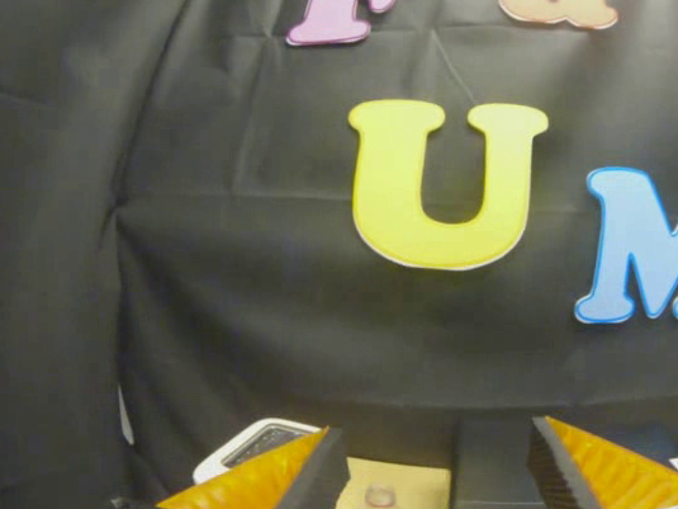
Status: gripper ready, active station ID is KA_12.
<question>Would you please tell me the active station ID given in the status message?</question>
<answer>The active station ID is KA_12.</answer>
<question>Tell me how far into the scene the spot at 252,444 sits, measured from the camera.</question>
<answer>21.0 inches</answer>
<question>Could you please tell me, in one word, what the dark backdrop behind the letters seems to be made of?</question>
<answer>Fabric</answer>
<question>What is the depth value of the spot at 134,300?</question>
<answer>31.8 inches</answer>
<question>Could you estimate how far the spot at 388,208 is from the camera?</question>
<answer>27.3 inches</answer>
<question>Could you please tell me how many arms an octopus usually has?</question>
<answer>Eight arms</answer>
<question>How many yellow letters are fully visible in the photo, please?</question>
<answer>There is one yellow letter fully visible.</answer>
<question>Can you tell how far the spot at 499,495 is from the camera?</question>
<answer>13.8 inches</answer>
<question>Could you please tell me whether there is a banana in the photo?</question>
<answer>No, there is no banana in the photo.</answer>
